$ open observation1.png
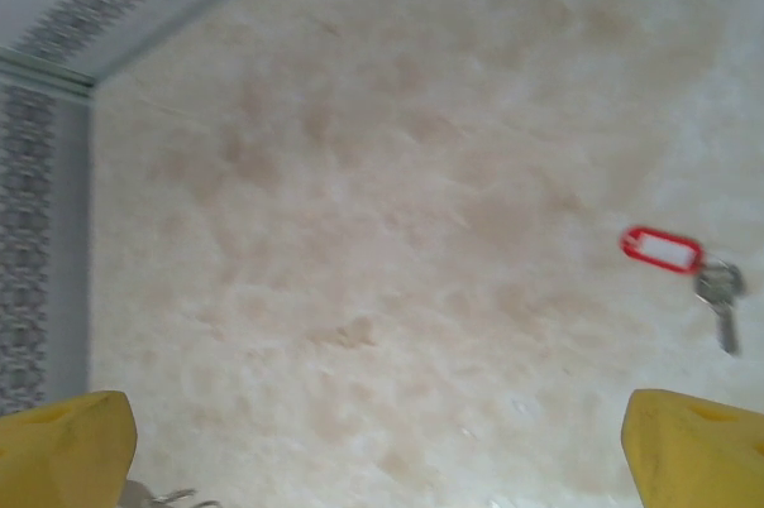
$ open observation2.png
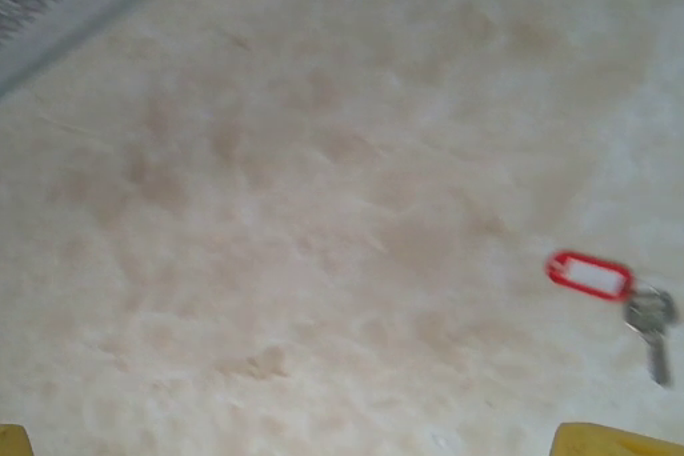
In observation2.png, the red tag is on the right.
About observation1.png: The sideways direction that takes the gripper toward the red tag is right.
